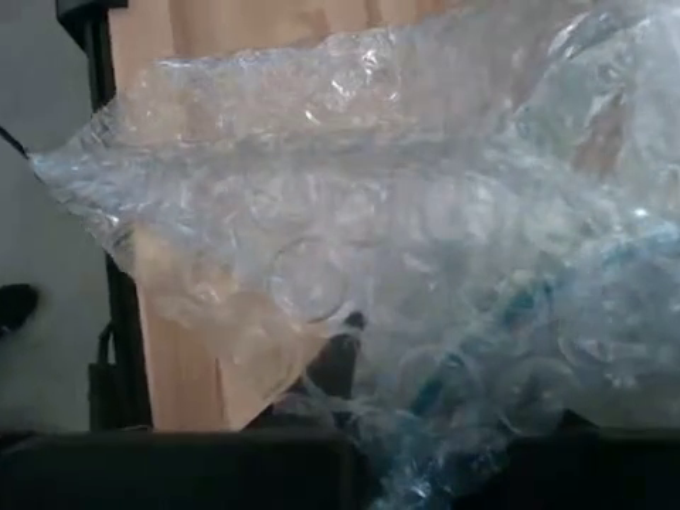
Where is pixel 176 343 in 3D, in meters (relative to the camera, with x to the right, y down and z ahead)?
(-0.115, 0.062, 0.326)

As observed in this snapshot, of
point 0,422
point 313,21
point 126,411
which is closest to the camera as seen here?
point 126,411

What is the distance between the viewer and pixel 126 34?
0.399 meters

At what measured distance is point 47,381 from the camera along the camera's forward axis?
1.062 m

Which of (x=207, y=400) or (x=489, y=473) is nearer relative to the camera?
(x=489, y=473)

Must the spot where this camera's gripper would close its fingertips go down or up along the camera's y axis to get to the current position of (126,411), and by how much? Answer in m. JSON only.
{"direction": "down", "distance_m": 0.082}

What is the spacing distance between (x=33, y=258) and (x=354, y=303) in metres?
1.217

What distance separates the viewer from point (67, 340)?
1079 millimetres

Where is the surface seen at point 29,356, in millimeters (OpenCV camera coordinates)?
(-721, 235, 1076)

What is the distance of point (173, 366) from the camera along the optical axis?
322mm

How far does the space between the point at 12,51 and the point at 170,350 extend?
4.203ft

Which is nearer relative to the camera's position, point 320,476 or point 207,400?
point 320,476

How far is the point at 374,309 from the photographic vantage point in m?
0.179

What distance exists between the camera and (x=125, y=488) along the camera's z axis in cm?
3.5

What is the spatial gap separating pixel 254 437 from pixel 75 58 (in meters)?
1.429

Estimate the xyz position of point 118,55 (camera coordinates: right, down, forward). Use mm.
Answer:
(-188, -169, 394)

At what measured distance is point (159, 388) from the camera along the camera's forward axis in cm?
31.8

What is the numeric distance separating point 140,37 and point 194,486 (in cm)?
44.6

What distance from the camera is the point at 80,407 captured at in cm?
104.5

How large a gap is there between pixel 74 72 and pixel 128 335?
3.687 feet

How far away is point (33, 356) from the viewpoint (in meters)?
1.076

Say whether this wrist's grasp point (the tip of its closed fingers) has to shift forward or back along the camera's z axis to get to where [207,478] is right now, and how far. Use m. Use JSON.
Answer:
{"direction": "back", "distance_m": 0.074}

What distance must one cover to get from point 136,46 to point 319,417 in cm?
42.5

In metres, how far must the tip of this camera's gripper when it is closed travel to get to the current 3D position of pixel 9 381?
1.258

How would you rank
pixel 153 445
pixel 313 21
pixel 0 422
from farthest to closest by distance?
pixel 0 422, pixel 313 21, pixel 153 445

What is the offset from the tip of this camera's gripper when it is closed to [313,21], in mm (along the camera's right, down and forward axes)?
(-35, -219, 286)

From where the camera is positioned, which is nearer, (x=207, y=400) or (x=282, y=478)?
(x=282, y=478)
